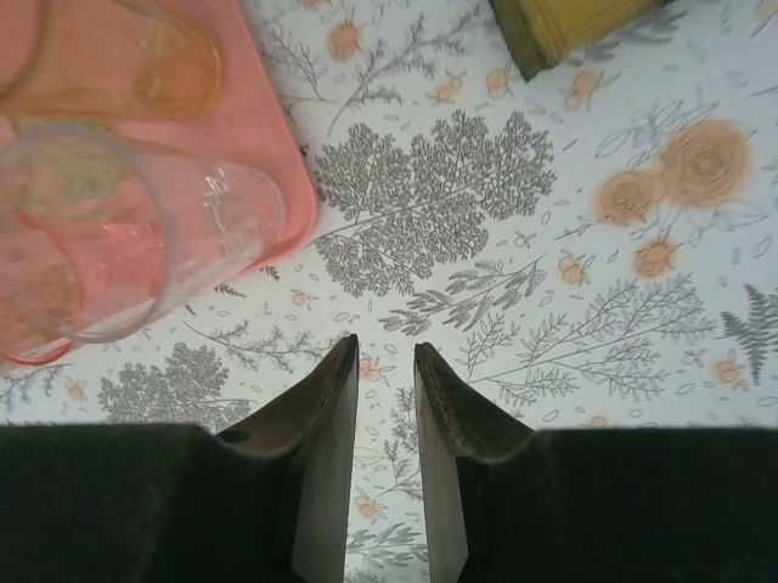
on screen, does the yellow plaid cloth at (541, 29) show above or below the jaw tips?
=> above
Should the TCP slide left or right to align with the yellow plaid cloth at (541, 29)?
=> right
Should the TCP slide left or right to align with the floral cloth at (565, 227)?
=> right
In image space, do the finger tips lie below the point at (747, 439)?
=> no
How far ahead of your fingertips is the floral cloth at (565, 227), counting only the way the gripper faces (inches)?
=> 5.0 in
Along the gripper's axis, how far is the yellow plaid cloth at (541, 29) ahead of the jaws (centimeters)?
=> 16.4 cm
